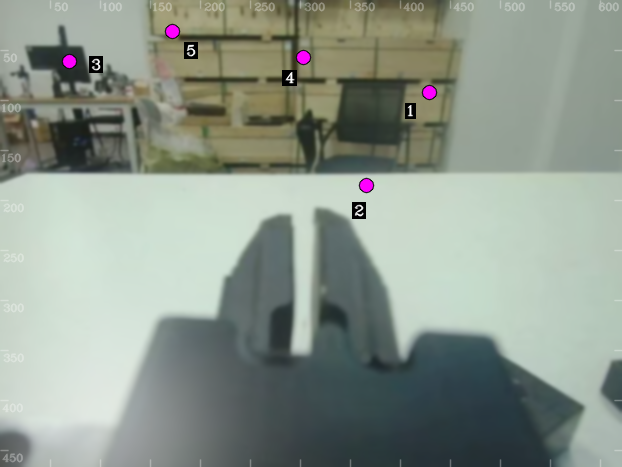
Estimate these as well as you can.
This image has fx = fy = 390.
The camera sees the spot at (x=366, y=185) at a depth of 65cm.
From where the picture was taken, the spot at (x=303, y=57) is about 253cm away.
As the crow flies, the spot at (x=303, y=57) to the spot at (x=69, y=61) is 176cm.
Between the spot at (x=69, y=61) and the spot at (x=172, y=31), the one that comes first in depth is the spot at (x=172, y=31).
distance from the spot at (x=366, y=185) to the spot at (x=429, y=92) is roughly 233cm
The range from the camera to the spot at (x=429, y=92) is 270cm.
